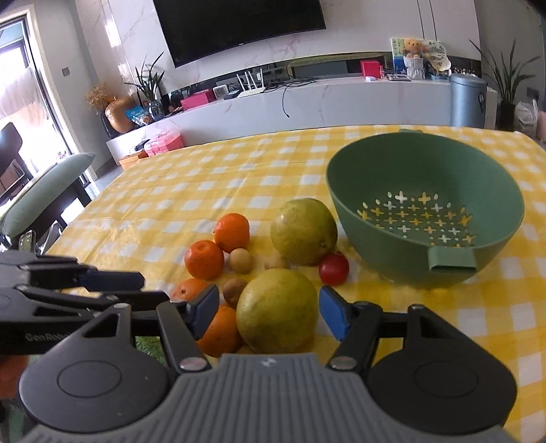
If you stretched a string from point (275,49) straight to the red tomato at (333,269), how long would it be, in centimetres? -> 192.4 centimetres
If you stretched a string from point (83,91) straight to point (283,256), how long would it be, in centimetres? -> 304.3 centimetres
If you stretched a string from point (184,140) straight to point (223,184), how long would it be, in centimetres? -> 183.9 centimetres
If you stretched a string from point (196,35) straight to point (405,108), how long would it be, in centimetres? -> 163.2 centimetres
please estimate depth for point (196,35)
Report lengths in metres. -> 1.501 metres
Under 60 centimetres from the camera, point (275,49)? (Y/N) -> N
